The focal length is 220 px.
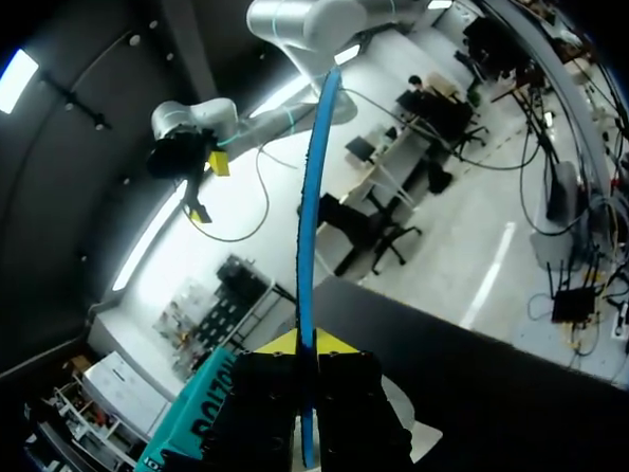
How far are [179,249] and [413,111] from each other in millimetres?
4449

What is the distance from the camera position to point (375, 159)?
3.020 meters

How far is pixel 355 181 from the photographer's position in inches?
128.77

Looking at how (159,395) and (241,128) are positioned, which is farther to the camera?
(159,395)

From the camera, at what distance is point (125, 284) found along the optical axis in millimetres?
2423

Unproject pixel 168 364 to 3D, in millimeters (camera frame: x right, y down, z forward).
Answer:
(-2370, 2069, 2610)

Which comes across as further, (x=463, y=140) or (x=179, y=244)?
(x=179, y=244)

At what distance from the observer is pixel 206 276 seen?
9.584 feet

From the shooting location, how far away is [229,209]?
3.064 metres

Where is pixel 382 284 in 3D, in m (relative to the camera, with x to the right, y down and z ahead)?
(0.653, 0.457, 2.046)

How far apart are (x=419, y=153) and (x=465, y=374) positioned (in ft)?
13.581

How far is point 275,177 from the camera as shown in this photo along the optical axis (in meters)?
3.173

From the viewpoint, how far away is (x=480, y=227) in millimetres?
1336

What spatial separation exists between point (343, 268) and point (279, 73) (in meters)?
3.306

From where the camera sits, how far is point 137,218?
2568 millimetres

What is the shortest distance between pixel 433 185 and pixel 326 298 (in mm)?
2312

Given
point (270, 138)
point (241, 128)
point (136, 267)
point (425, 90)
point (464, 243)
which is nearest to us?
point (241, 128)

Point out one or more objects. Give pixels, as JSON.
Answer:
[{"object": "insole", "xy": [312, 197]}]
